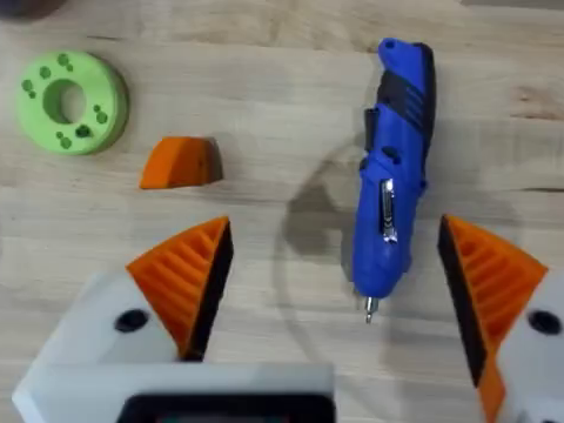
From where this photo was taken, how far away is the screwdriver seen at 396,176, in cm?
Around 32.6 cm.
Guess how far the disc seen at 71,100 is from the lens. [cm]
Somewhere near 37.6 cm.
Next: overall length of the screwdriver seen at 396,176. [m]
Looks like 0.197 m.
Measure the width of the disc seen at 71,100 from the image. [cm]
That'd be about 9.1 cm.
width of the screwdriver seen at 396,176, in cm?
Something like 5.3 cm.
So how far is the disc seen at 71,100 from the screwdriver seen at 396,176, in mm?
About 290 mm, straight-line.
